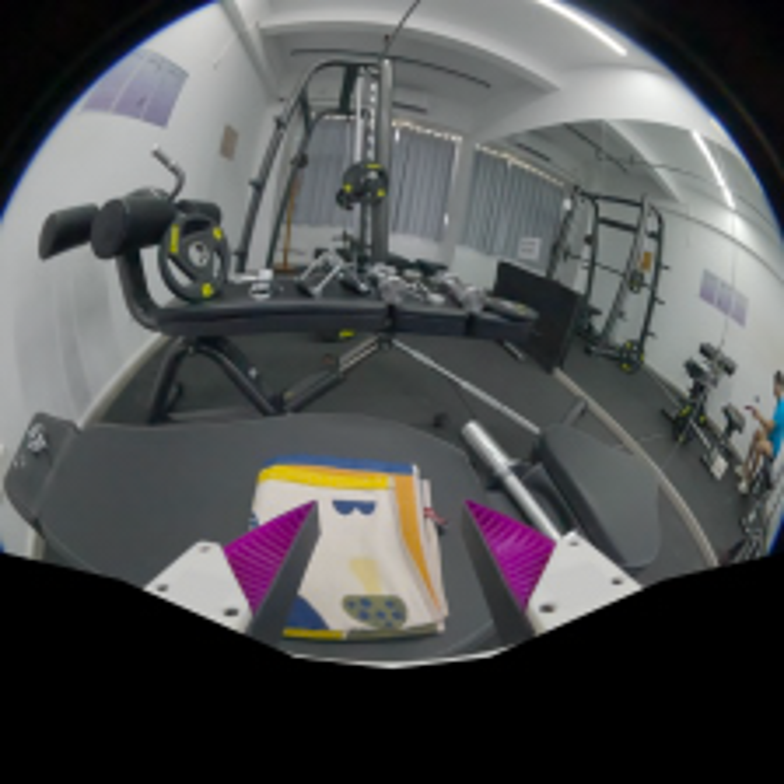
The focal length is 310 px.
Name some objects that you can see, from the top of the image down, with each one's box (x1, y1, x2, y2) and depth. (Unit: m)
1. grey window blind: [294, 119, 455, 242], 3.711 m
2. grey window blind: [462, 150, 564, 266], 4.313 m
3. black weight bench: [38, 192, 532, 424], 0.647 m
4. black weight plate: [158, 214, 231, 301], 0.619 m
5. chrome dumbbell: [438, 273, 486, 315], 0.861 m
6. black padded seat: [154, 280, 388, 336], 0.653 m
7. black padded seat: [392, 301, 469, 336], 0.823 m
8. black padded seat: [469, 312, 539, 343], 0.881 m
9. black padded seat: [539, 424, 662, 570], 0.399 m
10. folded patterned towel: [252, 455, 448, 640], 0.237 m

